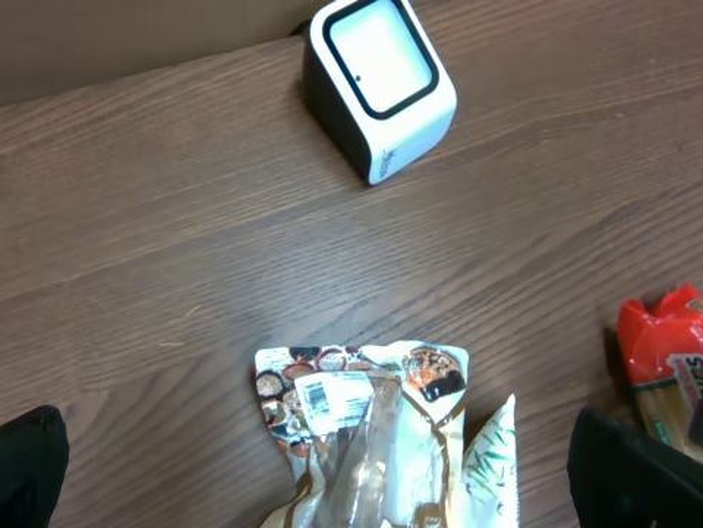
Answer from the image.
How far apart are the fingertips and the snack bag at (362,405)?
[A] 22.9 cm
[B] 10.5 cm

A

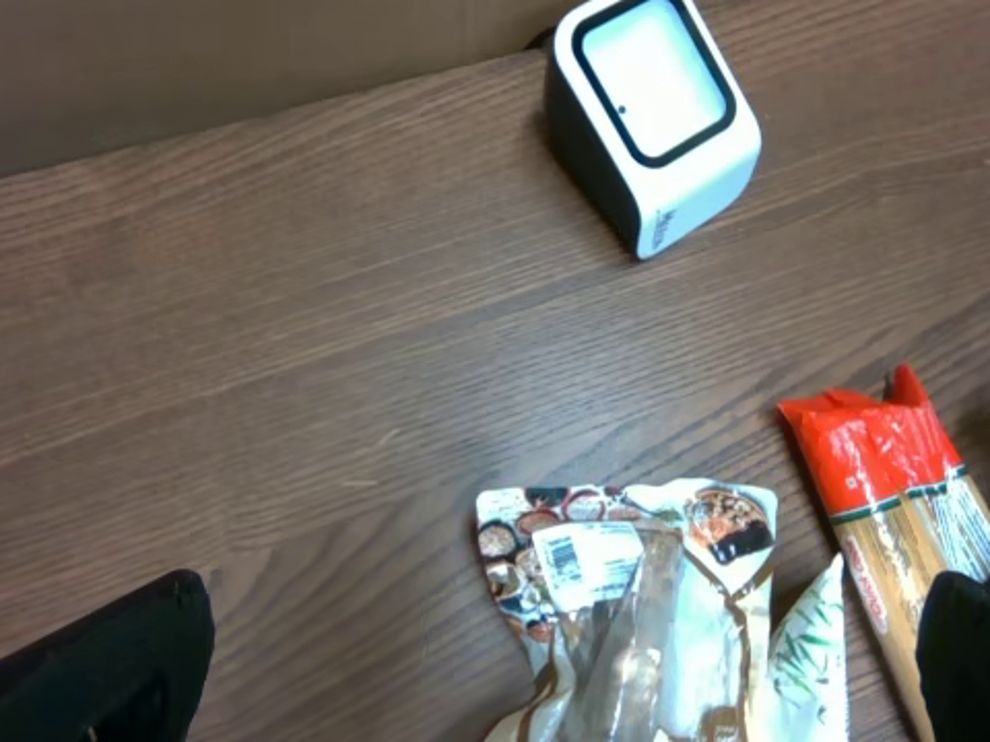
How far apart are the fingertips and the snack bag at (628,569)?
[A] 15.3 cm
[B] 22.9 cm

B

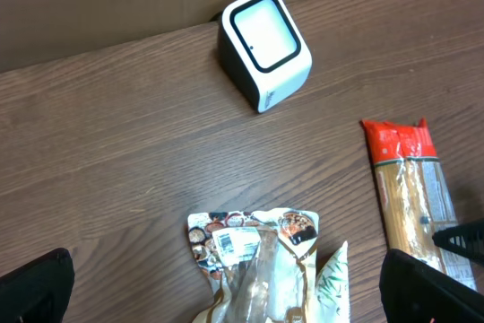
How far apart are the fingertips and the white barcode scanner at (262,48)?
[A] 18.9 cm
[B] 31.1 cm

B

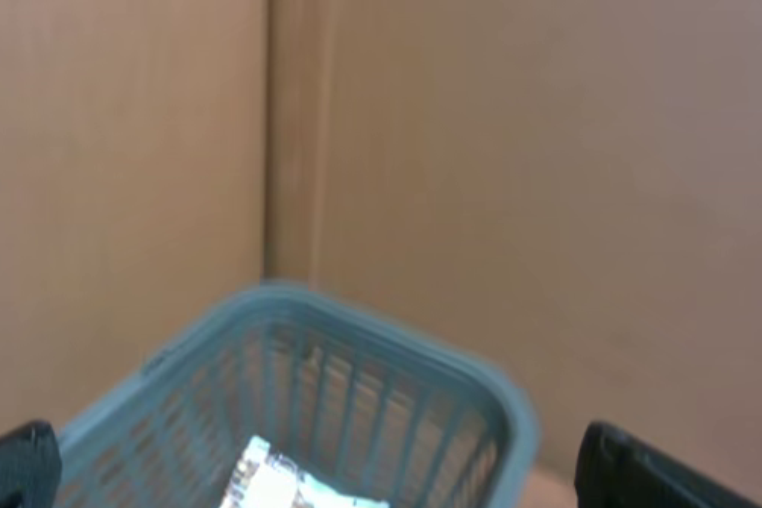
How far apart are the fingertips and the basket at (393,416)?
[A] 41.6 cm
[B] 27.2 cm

A

